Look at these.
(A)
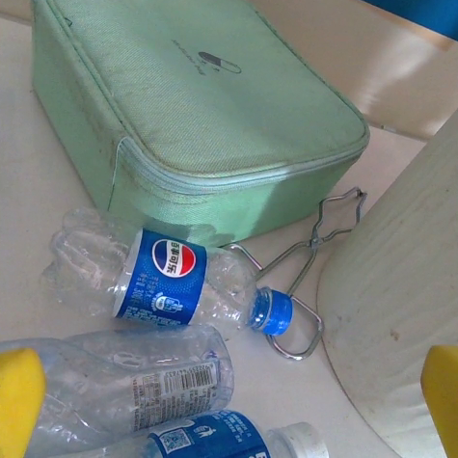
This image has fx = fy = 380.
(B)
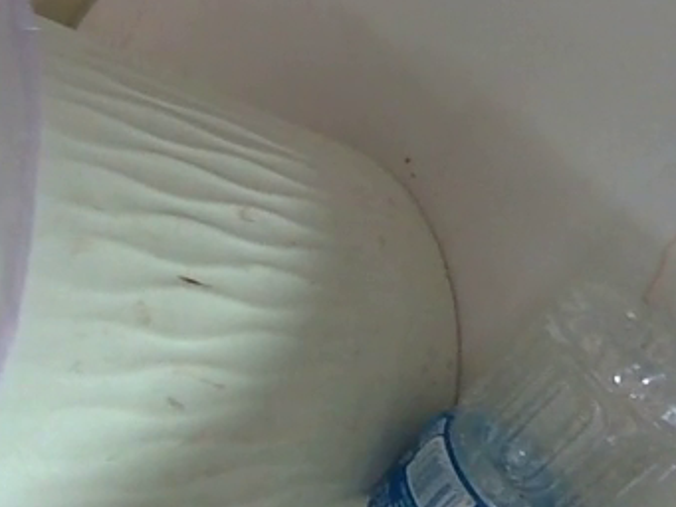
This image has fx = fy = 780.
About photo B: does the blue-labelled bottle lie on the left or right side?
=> right
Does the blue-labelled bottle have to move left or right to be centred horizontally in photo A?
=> right
